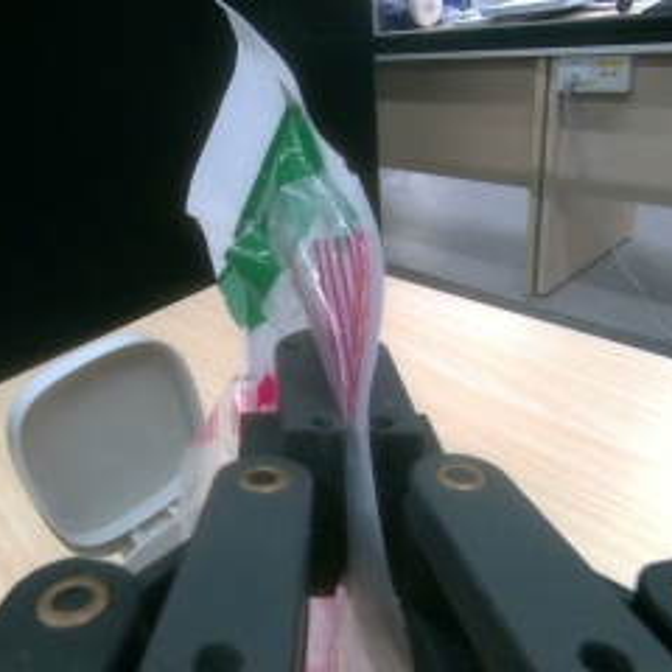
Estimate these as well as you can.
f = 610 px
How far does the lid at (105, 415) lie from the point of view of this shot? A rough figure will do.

23 cm

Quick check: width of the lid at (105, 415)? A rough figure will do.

8 cm

